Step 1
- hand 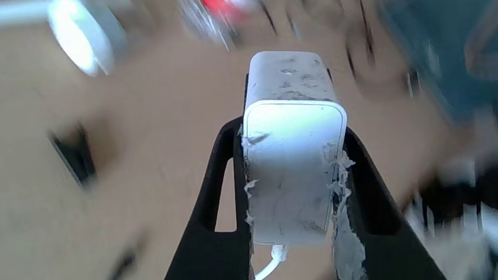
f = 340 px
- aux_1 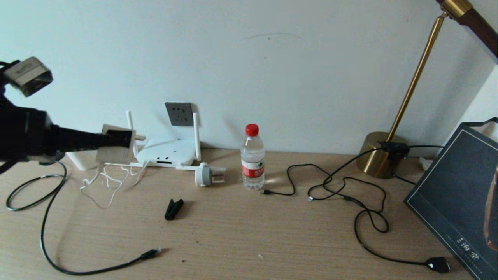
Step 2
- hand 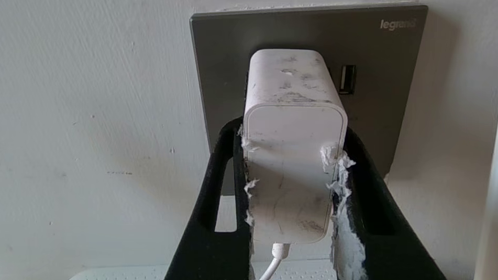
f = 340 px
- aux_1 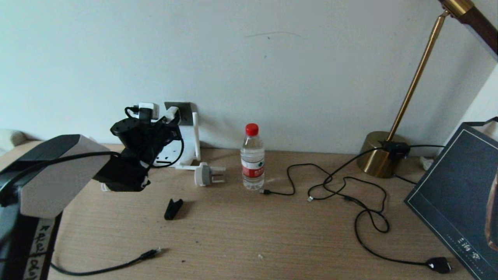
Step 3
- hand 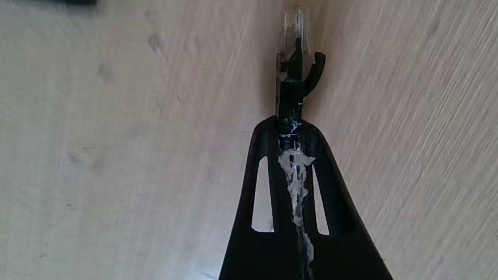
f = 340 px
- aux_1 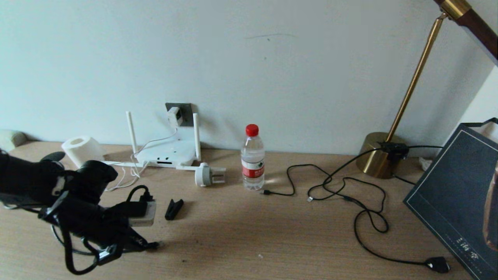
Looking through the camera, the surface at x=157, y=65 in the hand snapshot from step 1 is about four hundred forty-one millimetres away.
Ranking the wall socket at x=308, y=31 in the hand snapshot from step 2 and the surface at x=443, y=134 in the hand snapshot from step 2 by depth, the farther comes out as the surface at x=443, y=134 in the hand snapshot from step 2.
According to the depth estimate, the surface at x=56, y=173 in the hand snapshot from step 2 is one hundred ninety-three millimetres from the camera.
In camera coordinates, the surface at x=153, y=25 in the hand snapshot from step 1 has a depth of four hundred fifty-four millimetres.
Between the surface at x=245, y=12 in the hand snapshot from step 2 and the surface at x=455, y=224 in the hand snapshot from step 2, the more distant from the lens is the surface at x=455, y=224 in the hand snapshot from step 2.
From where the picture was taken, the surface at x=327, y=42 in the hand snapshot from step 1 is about six hundred fifty-seven millimetres away.
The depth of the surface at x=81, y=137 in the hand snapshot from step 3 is one hundred forty-three millimetres.
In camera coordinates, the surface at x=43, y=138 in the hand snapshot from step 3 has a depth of one hundred forty-four millimetres.
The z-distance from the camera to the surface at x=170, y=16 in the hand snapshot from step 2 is one hundred forty-six millimetres.
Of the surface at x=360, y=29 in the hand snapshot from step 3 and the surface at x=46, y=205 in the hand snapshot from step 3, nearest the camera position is the surface at x=360, y=29 in the hand snapshot from step 3.
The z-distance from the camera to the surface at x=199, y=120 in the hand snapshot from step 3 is one hundred forty millimetres.
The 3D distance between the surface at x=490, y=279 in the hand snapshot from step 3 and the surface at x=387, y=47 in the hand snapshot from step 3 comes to one hundred thirty millimetres.
